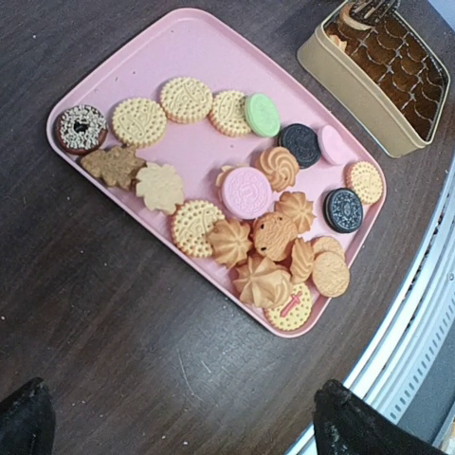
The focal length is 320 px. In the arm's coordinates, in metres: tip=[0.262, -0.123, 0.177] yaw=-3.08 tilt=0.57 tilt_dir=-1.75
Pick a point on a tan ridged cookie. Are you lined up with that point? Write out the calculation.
Tan ridged cookie: at (139, 118)
Going straight down, the gripper lands at: (152, 326)
Gap right in the picture ≈ -0.015 m
Gap up in the picture ≈ 0.175 m
Picture right, in the arm's axes = (cos(yaw), sin(yaw)) = (cos(-3.08), sin(-3.08)) = (-0.998, -0.062)
Picture up, in the arm's axes = (-sin(yaw), cos(yaw)) = (0.062, -0.998)
Move = gap right × picture right + gap up × picture up = -0.015 × (-0.998, -0.062) + 0.175 × (0.062, -0.998) = (0.026, -0.174) m
New position = tip + move = (0.262, -0.123) + (0.026, -0.174) = (0.288, -0.297) m
Length of the move = √(0.026² + (-0.174)²) = 0.176 m
Lined up (within 0.02 m)? 0.176 ≥ 0.02, so no
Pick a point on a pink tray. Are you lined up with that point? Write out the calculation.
Pink tray: at (188, 43)
Going straight down, the gripper lands at: (152, 326)
Gap right in the picture ≈ 0.029 m
Gap up in the picture ≈ 0.278 m
Picture right, in the arm's axes = (cos(yaw), sin(yaw)) = (cos(-3.08), sin(-3.08)) = (-0.998, -0.062)
Picture up, in the arm's axes = (-sin(yaw), cos(yaw)) = (0.062, -0.998)
Move = gap right × picture right + gap up × picture up = 0.029 × (-0.998, -0.062) + 0.278 × (0.062, -0.998) = (-0.012, -0.279) m
New position = tip + move = (0.262, -0.123) + (-0.012, -0.279) = (0.250, -0.402) m
Length of the move = √((-0.012)² + (-0.279)²) = 0.279 m
Lined up (within 0.02 m)? 0.279 ≥ 0.02, so no
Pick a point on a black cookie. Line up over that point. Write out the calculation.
Black cookie: at (298, 137)
Going straight down, the gripper lands at: (152, 326)
Gap right in the picture ≈ 0.136 m
Gap up in the picture ≈ 0.173 m
Picture right, in the arm's axes = (cos(yaw), sin(yaw)) = (cos(-3.08), sin(-3.08)) = (-0.998, -0.062)
Picture up, in the arm's axes = (-sin(yaw), cos(yaw)) = (0.062, -0.998)
Move = gap right × picture right + gap up × picture up = 0.136 × (-0.998, -0.062) + 0.173 × (0.062, -0.998) = (-0.125, -0.181) m
New position = tip + move = (0.262, -0.123) + (-0.125, -0.181) = (0.137, -0.304) m
Length of the move = √((-0.125)² + (-0.181)²) = 0.220 m
Lined up already (within 0.02 m)? 0.220 ≥ 0.02, so no
